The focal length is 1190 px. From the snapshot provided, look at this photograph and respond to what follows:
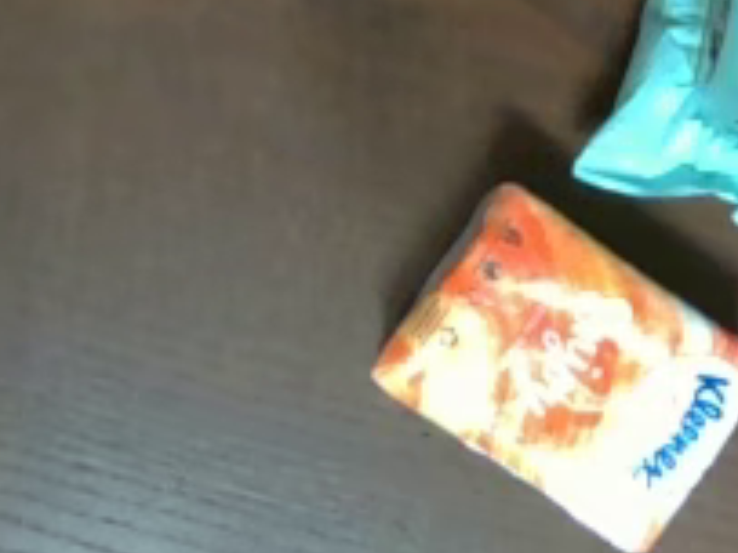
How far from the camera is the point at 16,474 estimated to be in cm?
28.4

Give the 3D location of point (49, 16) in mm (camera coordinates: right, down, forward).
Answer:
(-71, -58, 280)

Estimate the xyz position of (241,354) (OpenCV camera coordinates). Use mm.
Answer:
(-29, 19, 283)

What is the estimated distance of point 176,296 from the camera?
11.13 inches

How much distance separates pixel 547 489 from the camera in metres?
0.258

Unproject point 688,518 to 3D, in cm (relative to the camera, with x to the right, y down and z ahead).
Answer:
(8.0, 6.0, 28.6)

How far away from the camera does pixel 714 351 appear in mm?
251

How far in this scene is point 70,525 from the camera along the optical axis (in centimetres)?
28.5

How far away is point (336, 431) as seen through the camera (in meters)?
0.284

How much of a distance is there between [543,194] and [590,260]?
34 millimetres

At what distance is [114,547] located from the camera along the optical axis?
0.285 metres

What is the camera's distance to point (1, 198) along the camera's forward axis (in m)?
0.282

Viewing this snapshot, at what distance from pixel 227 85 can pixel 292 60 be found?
16 mm

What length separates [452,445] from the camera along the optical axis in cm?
28.5

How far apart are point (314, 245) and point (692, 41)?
0.321 feet
